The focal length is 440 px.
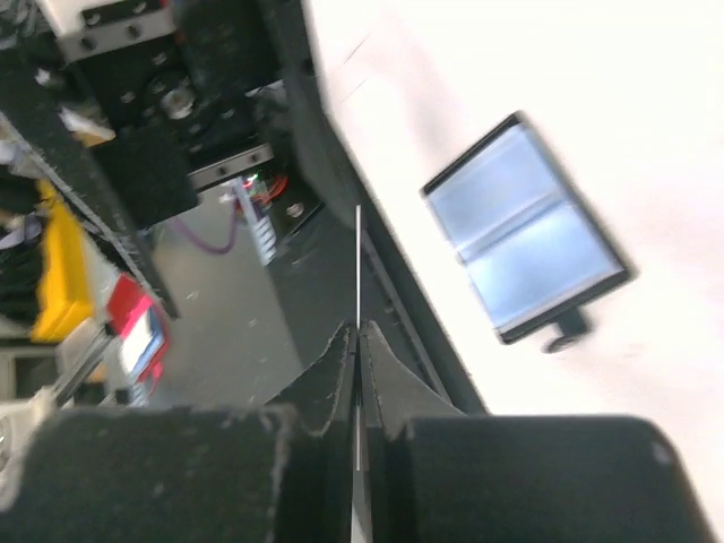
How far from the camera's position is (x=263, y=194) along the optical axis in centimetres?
53.8

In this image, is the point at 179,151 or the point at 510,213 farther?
the point at 510,213

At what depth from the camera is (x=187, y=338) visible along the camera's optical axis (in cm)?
61.4

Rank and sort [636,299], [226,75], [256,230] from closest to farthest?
[226,75], [636,299], [256,230]

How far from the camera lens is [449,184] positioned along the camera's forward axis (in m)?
0.376

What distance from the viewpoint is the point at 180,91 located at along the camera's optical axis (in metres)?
0.219

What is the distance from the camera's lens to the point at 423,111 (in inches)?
16.14

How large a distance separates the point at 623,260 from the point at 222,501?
0.327 metres

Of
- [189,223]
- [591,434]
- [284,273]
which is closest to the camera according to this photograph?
[591,434]

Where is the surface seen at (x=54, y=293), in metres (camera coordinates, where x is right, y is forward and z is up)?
(-1.481, 2.100, -0.078)

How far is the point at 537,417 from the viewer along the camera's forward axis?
33 millimetres

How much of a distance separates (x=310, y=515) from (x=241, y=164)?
0.757 feet

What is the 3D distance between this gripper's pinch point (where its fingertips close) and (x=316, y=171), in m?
0.112

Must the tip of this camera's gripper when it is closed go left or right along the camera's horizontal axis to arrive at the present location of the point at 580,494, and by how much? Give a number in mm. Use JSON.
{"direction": "right", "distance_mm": 16}

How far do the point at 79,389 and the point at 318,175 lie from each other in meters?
0.841

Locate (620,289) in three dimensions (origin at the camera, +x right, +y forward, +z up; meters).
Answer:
(0.175, 0.298, -0.008)

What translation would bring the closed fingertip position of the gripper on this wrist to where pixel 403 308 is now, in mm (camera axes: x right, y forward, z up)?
(38, 258, -11)

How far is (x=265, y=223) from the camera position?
530 millimetres

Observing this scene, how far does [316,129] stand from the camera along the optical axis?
21.0cm

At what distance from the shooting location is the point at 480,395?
0.353 metres

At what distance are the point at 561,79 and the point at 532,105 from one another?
0.088 feet

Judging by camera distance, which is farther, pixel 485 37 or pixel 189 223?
pixel 189 223

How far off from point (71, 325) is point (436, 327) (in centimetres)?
235.8

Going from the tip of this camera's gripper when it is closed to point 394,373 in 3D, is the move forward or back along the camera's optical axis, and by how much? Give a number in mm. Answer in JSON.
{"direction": "back", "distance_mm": 53}

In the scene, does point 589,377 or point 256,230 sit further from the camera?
point 256,230

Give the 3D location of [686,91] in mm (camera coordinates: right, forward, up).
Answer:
(211, 286, 122)

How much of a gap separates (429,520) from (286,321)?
0.472 m
